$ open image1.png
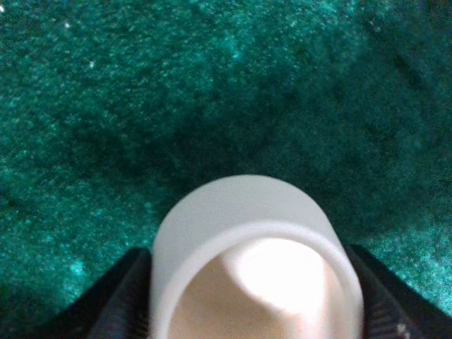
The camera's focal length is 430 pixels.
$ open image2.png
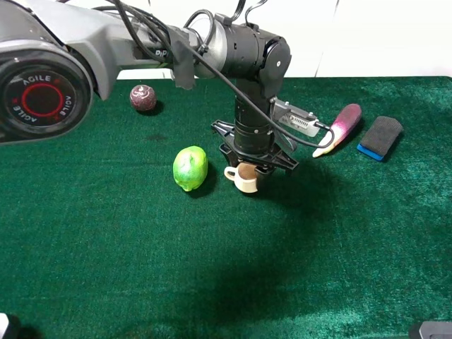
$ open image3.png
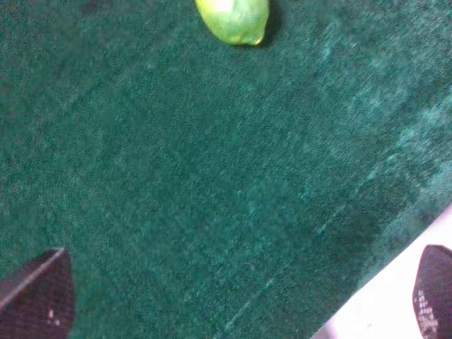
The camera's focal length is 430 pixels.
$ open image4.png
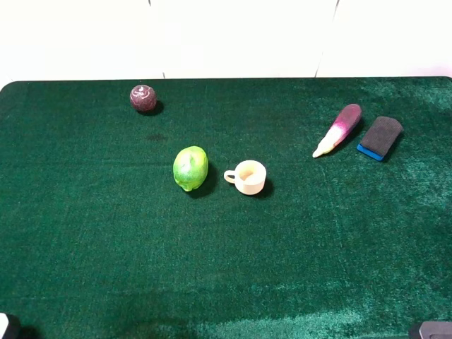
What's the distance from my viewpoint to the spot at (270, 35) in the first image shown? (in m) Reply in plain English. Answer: About 0.112 m from the camera.
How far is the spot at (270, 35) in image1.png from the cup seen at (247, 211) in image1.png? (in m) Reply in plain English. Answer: Best guess: 0.048 m.
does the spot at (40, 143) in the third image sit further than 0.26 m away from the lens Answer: yes
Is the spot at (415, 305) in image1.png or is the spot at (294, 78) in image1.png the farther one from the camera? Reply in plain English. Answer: That would be the spot at (294, 78) in image1.png.
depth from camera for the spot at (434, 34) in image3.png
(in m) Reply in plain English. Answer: 0.432 m from the camera.
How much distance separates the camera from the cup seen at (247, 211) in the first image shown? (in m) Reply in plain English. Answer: 0.094 m from the camera.
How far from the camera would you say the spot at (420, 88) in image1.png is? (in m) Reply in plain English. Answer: It's about 0.122 m away.
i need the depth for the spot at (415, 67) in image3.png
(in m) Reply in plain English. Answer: It's roughly 0.428 m from the lens.
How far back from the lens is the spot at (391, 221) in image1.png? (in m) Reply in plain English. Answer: Estimated at 0.141 m.
